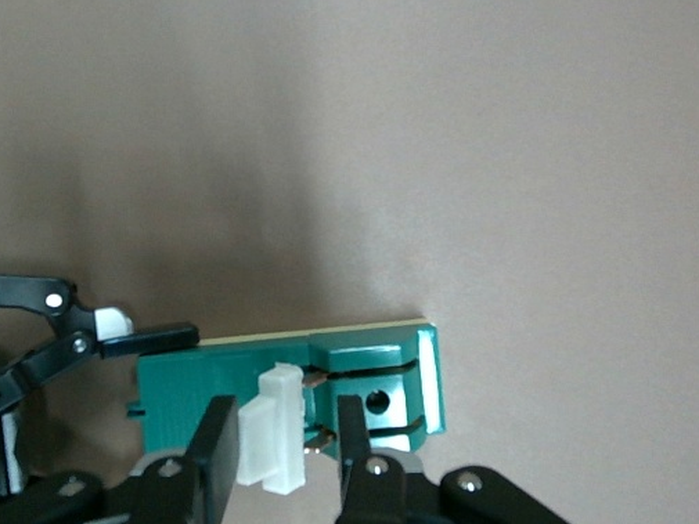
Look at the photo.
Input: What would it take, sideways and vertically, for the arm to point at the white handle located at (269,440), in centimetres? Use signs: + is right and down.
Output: [-0.5, 0.1]
